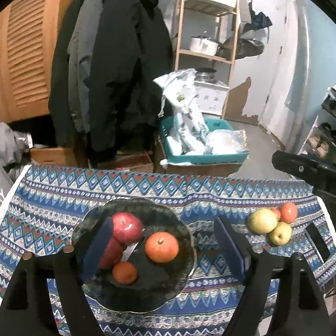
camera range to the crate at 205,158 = 56.8cm
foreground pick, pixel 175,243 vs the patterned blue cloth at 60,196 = Pixel 175,243
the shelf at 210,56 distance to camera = 61.4cm
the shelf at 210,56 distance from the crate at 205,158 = 51.1cm
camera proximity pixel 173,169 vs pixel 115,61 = Pixel 115,61
